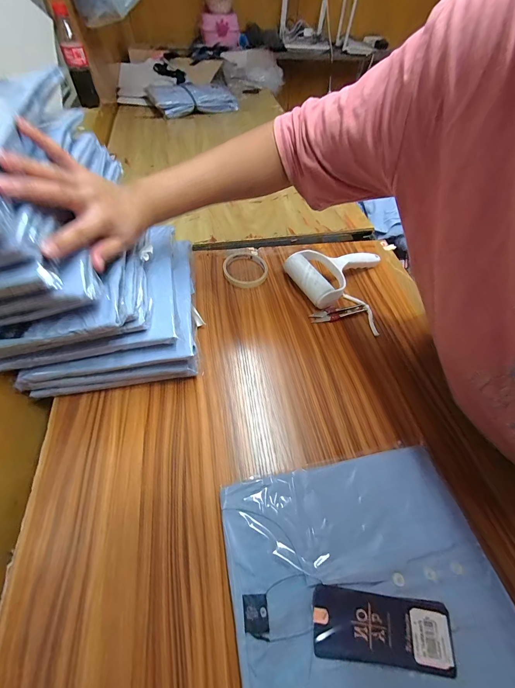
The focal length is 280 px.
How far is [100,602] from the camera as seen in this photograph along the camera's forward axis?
0.26m

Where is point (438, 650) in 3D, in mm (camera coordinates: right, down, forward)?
(153, 259, 236)

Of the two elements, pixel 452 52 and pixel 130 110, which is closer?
pixel 452 52

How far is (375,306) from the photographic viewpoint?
0.50 m

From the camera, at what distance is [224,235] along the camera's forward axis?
0.59 meters

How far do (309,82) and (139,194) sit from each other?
5.881ft

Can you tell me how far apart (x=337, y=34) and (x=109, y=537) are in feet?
7.52

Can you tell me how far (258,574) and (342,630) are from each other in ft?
0.27

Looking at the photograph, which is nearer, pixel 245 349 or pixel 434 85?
pixel 434 85

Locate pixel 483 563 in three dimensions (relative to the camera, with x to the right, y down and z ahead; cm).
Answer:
(22.2, 21.5, 27.5)

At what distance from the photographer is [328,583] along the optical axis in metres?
0.26

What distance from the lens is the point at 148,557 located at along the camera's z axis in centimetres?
28.6

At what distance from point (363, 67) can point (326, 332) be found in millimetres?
1961

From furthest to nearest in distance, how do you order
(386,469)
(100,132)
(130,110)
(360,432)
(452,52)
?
(130,110) > (100,132) > (360,432) > (386,469) > (452,52)

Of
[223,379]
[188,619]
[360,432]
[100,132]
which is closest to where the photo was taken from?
[188,619]

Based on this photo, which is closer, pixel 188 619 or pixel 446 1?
pixel 446 1

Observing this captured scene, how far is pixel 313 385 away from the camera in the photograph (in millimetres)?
403

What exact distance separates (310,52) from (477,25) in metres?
1.87

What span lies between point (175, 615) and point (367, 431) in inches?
10.87

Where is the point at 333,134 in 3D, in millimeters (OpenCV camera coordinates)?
(80, -219, 292)

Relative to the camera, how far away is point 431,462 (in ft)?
1.10

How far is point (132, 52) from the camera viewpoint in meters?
1.29

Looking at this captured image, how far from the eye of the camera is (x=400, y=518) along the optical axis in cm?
29.2
